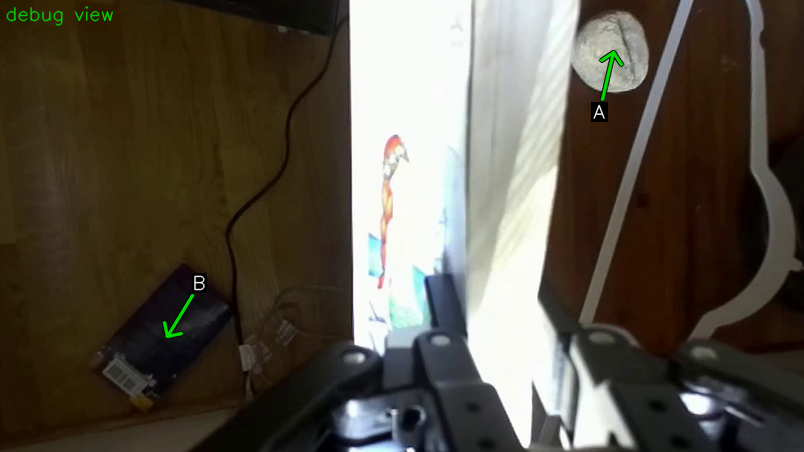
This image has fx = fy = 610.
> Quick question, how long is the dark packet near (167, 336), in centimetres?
It measures roughly 19.4 cm.
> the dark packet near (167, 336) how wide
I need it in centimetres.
Best guess: 11.0 cm.
